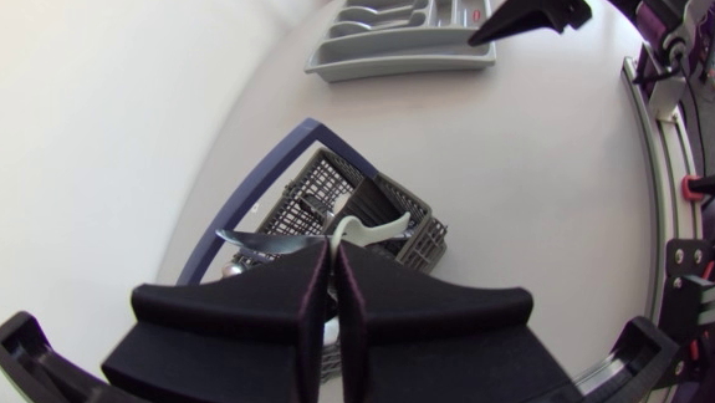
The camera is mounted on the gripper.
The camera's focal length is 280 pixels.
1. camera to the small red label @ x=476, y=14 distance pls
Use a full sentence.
The distance between the lens and the small red label @ x=476, y=14 is 43.6 centimeters.
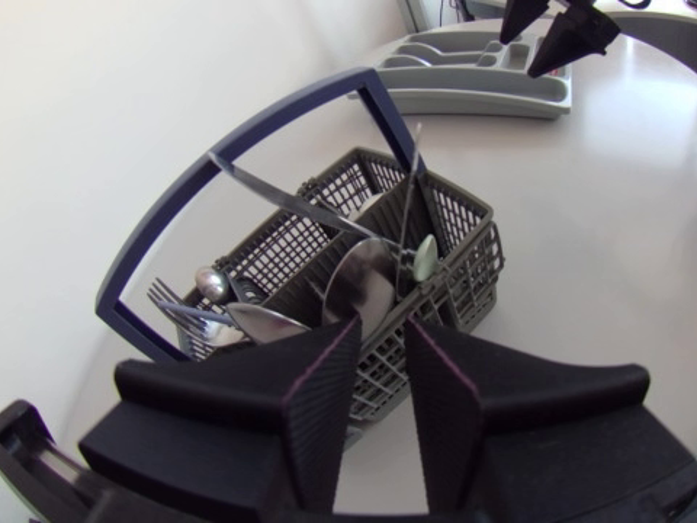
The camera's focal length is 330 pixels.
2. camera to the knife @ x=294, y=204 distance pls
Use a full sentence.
The distance between the lens and the knife @ x=294, y=204 is 15.8 centimeters.
